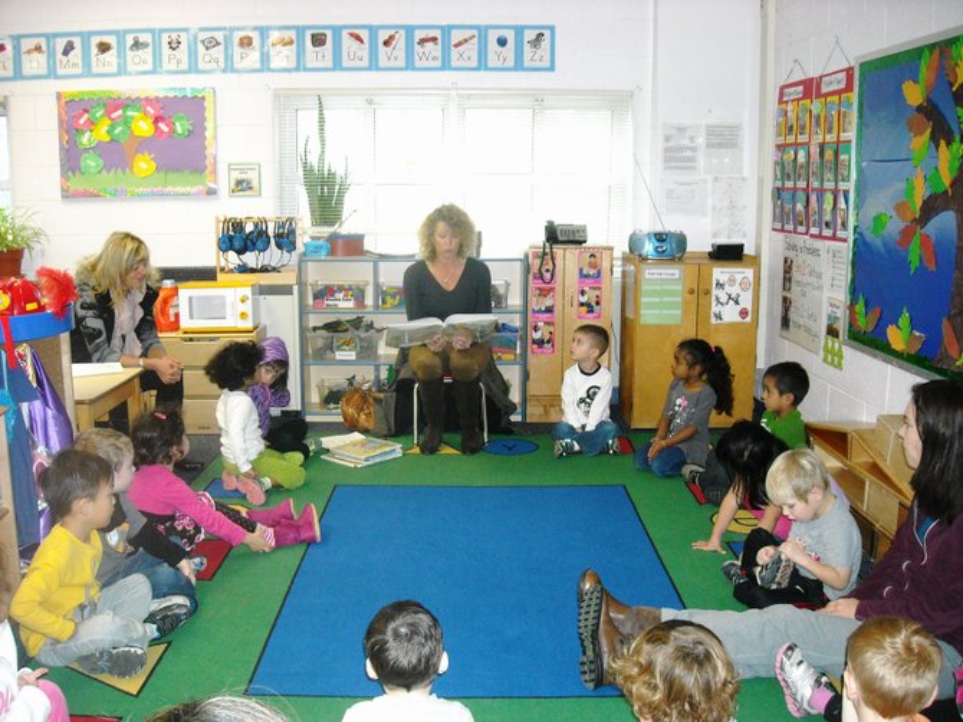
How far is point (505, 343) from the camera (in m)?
6.562
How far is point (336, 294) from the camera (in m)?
6.559
